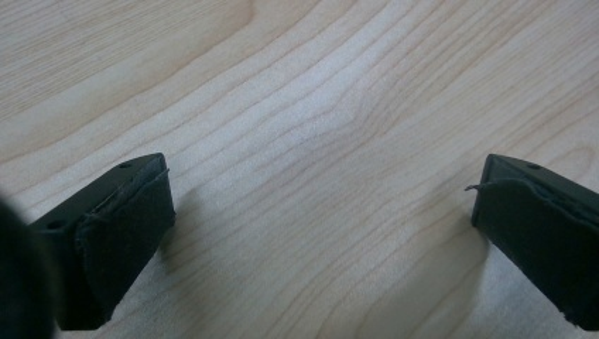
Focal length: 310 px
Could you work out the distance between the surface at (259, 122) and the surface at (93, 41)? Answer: 0.080 m
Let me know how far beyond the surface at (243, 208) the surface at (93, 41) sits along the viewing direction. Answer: 0.026 m
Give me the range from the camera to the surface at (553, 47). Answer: 0.125 m
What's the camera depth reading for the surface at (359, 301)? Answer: 0.089 m
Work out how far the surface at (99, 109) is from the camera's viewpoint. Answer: 0.113 m
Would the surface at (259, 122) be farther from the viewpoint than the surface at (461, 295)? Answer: Yep
